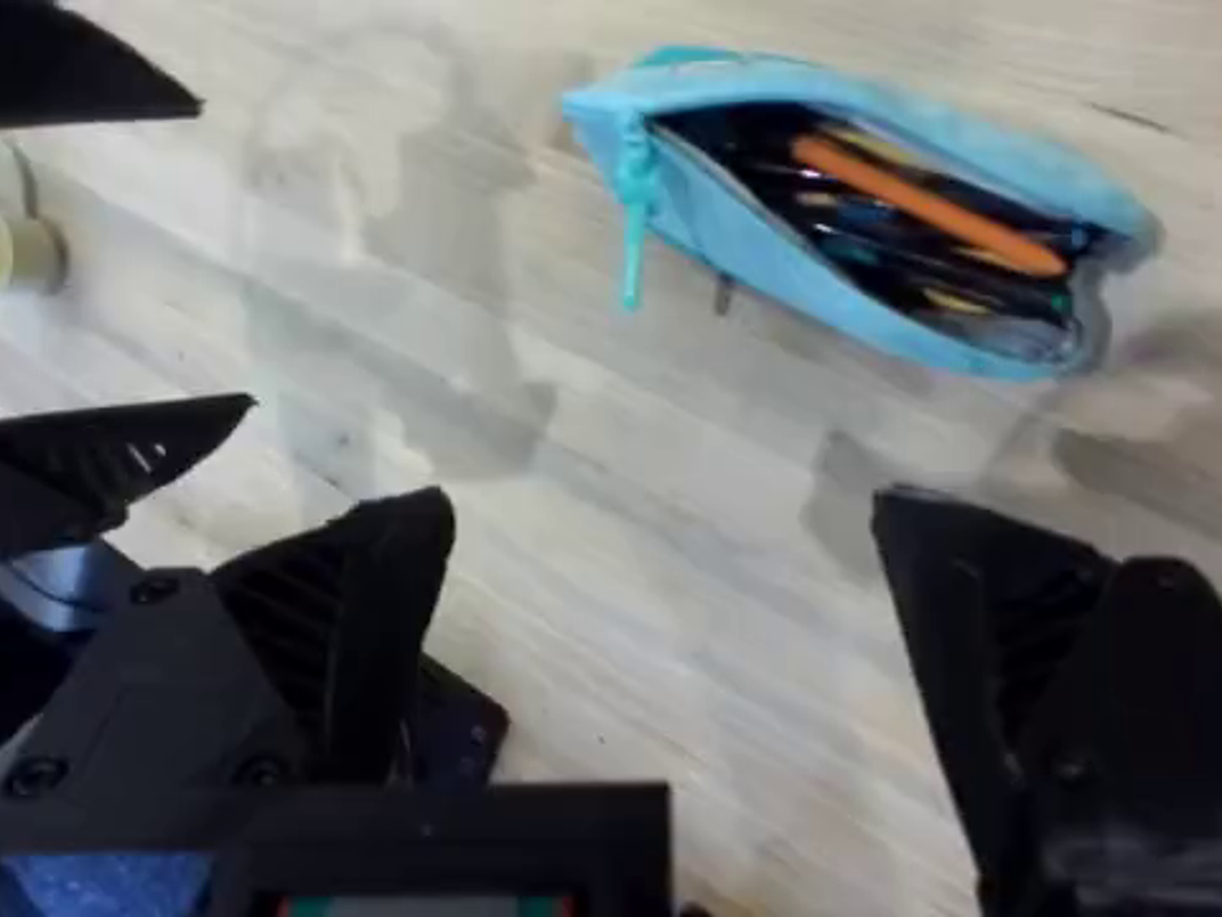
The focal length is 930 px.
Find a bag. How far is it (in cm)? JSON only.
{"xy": [849, 286], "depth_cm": 31.7}
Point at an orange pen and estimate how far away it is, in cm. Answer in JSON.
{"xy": [961, 220], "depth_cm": 34.5}
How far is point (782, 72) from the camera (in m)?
0.32
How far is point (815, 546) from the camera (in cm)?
42.8
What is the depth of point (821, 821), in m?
0.44
